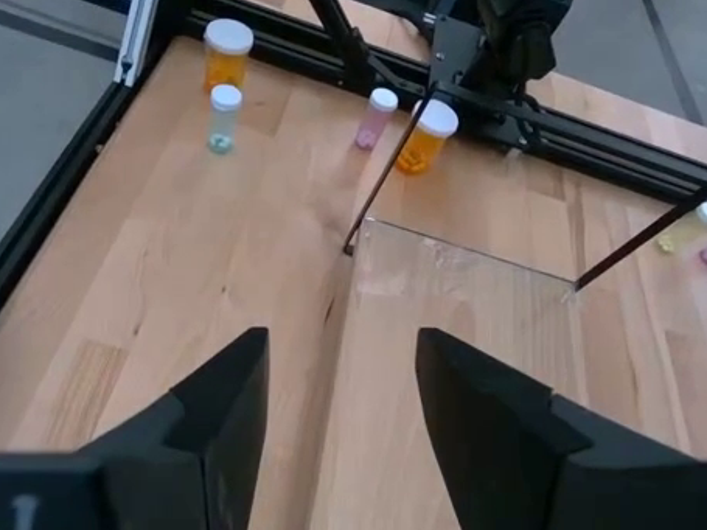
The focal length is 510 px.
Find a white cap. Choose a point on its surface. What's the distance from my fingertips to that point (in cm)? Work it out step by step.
Where the fingertips would meet: at (344, 358), depth ≈ 10.9 cm
White cap: at (229, 36), depth ≈ 47.6 cm
Forward = object depth − fingertip depth = 47.6 − 10.9 = 36.7 cm
Right of the fingertips ≈ -7.3 cm
Down from the fingertips ≈ -24.2 cm
Total distance = √(forward² + right² + down²) = √(36.7² + (-7.3)² + (-24.2)²) = 44.6 cm
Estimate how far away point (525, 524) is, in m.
0.067
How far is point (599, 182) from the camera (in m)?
0.602
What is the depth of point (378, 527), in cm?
29.6
